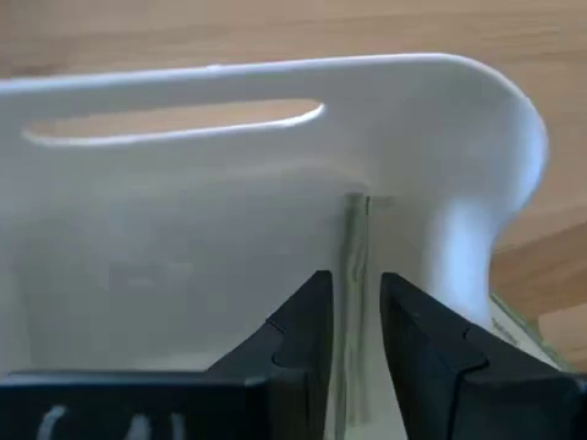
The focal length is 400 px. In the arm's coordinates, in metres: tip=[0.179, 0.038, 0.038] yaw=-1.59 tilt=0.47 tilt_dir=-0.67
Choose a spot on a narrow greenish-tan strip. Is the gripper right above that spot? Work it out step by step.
Narrow greenish-tan strip: pixel (357, 275)
Spot straight below the gripper: (319, 276)
Gap right in the picture ≈ 0.013 m
Gap up in the picture ≈ 0.001 m
Picture right, in the arm's axes = (cos(yaw), sin(yaw)) = (cos(-1.59), sin(-1.59)) = (-0.019, -1.000)
Picture up, in the arm's axes = (-sin(yaw), cos(yaw)) = (1.000, -0.019)
Move = gap right × picture right + gap up × picture up = 0.013 × (-0.019, -1.000) + 0.001 × (1.000, -0.019) = (0.001, -0.013) m
Target = tip + move = (0.179, 0.038) + (0.001, -0.013) = (0.180, 0.025) m
Length of the move = √(0.001² + (-0.013)²) = 0.013 m
Lined up (within 0.02 m)? 0.013 < 0.02, so yes
